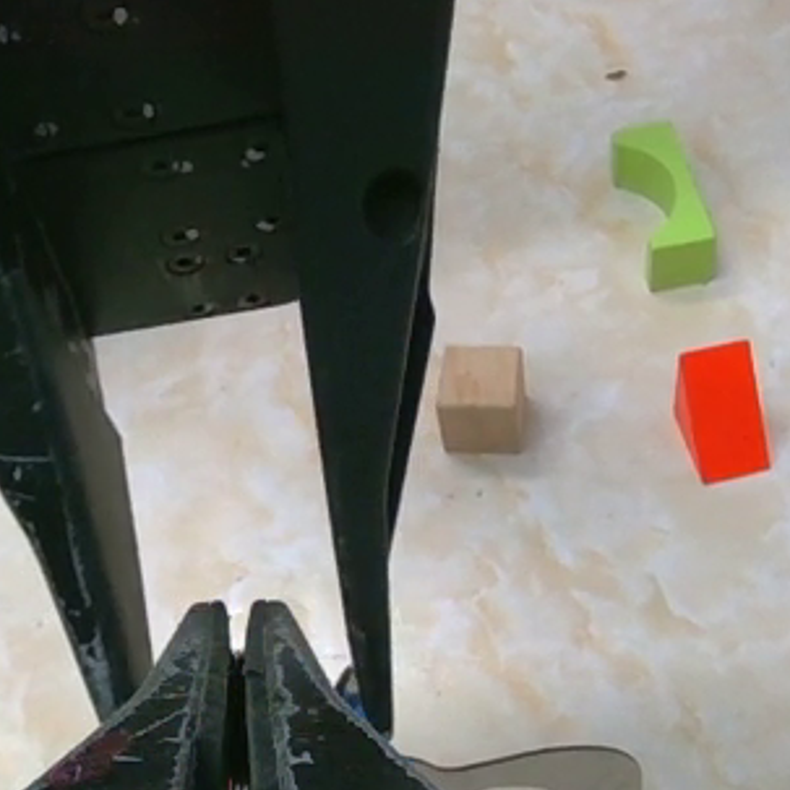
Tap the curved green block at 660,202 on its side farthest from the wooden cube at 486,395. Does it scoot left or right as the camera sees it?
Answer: left
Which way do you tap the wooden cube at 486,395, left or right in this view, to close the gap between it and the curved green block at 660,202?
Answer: right
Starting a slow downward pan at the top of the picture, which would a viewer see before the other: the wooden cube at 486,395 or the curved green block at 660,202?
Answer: the curved green block
